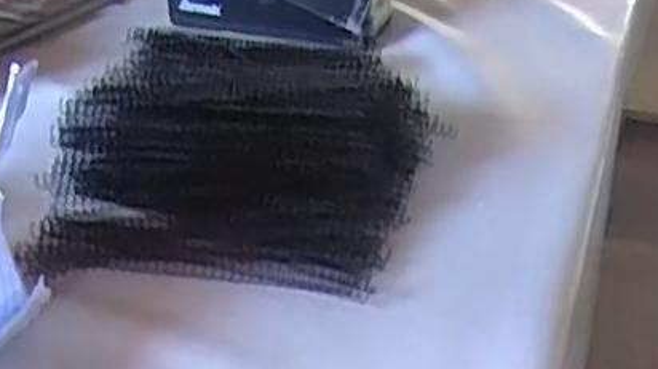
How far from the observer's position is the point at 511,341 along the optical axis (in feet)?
1.79

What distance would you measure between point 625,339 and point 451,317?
1.23 meters

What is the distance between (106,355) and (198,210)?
0.394 feet

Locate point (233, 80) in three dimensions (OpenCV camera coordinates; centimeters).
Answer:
(-6.6, -7.2, 66.5)

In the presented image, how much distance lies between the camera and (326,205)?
0.60 metres

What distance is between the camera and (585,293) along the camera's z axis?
1.913ft

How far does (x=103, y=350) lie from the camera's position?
0.53 m

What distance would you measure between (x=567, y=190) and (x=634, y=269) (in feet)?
3.96

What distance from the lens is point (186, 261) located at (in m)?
0.59

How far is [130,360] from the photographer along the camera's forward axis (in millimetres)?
522

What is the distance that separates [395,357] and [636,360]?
4.175 feet

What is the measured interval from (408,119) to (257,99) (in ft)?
0.34

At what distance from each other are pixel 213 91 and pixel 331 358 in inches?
8.59

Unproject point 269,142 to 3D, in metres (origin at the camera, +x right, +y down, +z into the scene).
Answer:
(-0.039, -0.027, 0.620)

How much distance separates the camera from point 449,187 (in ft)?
2.16

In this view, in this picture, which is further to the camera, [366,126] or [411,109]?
[411,109]

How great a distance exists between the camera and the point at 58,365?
527 millimetres

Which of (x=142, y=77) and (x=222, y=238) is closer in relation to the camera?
(x=222, y=238)

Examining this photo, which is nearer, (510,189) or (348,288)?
(348,288)

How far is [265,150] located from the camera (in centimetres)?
61.9

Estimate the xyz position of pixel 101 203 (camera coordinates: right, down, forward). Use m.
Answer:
(-0.149, 0.012, 0.631)
